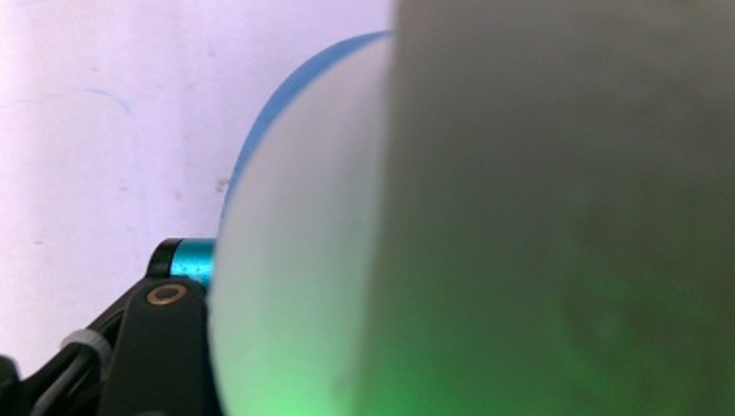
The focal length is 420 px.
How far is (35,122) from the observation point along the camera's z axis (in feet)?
0.955

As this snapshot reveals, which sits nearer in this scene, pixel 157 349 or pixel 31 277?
pixel 157 349

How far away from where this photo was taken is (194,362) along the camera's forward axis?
6.2cm

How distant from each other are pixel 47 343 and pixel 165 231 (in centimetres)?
11.3

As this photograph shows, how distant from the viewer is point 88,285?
0.284 m

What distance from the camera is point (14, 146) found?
29.0 cm

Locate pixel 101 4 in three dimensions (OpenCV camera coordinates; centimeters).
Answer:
(-19.2, -14.6, 29.6)

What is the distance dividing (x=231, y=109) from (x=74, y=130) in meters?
0.114

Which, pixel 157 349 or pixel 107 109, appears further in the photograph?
pixel 107 109

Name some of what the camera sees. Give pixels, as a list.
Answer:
- bottle [529, 211]

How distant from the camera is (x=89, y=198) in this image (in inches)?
11.32

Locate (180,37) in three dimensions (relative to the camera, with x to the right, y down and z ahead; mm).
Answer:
(-132, -121, 294)

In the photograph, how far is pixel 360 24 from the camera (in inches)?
11.54

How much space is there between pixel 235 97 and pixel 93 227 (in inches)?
5.28

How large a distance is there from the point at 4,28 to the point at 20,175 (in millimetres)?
108

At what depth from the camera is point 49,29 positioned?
0.295m

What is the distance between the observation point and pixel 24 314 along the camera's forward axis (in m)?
0.284
